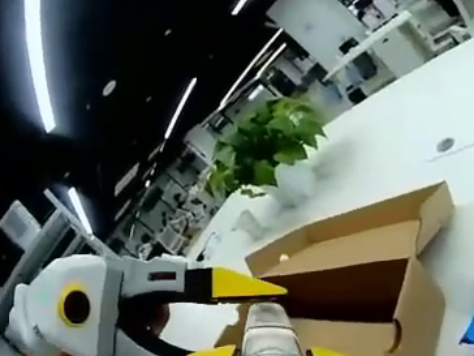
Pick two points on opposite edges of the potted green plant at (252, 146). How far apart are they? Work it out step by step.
True span ≈ 22.6 cm
Opposite edges: (220, 139), (305, 158)
Apparent span = √((305 - 220)² + (158 - 139)²) = 87 px
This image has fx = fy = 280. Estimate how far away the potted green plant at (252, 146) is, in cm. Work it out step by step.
Distance = focal length · true span / apparent span = 280 · 22.6 / 87 = 72.7 cm
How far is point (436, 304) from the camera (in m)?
0.227
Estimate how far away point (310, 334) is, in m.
0.379
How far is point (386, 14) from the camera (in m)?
3.808
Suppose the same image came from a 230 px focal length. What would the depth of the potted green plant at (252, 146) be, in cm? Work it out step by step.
Distance = focal length · true span / apparent span = 230 · 22.6 / 87 = 59.7 cm
